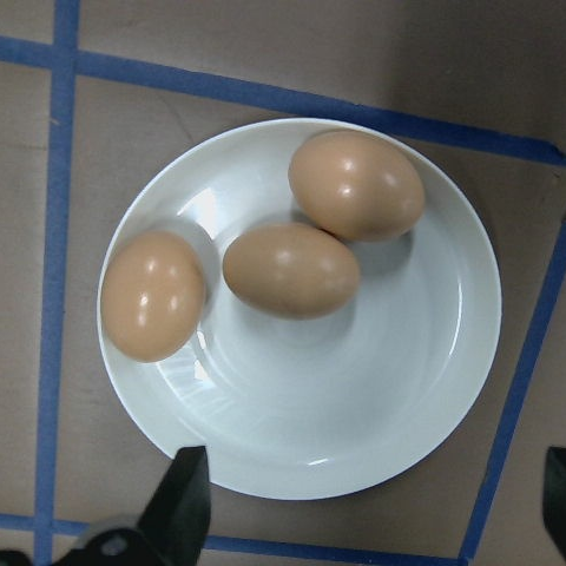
- Identify the one closer to the camera: the white plate at (307,409) or the brown egg at (155,289).
= brown egg
- 3.2 in of clearance, enough for the brown egg at (155,289)? Reply YES or NO.
= YES
